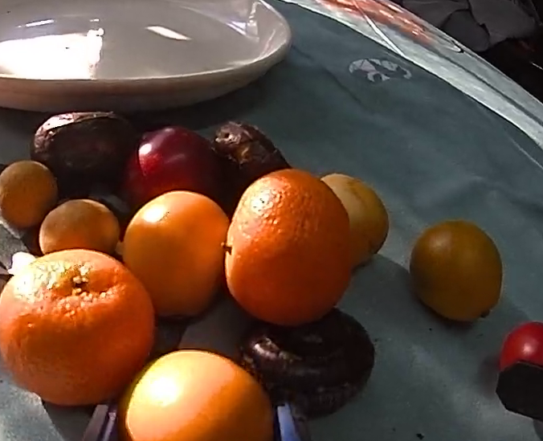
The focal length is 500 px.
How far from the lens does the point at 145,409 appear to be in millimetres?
104

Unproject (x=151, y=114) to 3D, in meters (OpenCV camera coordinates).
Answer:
(-0.060, -0.056, 0.245)

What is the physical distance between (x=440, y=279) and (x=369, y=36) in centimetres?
29.3

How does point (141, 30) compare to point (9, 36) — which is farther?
point (141, 30)

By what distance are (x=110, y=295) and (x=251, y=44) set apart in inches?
9.87

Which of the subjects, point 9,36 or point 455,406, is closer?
point 455,406

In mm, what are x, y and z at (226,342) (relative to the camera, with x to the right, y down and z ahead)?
(-15, 40, 159)

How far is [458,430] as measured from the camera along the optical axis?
155 mm

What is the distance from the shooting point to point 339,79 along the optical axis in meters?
0.338

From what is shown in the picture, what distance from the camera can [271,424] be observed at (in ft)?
0.371

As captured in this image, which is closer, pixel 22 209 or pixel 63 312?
pixel 63 312

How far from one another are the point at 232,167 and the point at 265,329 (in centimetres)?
7.0

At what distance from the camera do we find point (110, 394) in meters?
0.122

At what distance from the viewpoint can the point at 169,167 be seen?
0.179m

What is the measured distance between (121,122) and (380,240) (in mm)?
113

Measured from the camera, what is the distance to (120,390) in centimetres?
12.2

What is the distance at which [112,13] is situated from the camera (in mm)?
347

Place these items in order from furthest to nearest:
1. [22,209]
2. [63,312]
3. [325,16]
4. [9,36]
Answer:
1. [325,16]
2. [9,36]
3. [22,209]
4. [63,312]

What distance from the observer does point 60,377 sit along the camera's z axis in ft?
0.371

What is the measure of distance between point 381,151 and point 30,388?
0.227 m

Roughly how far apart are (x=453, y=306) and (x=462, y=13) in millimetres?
1054

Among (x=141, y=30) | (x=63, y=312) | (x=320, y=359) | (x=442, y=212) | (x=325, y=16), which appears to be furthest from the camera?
(x=325, y=16)

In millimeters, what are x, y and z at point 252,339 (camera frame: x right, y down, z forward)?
(-5, 36, 146)
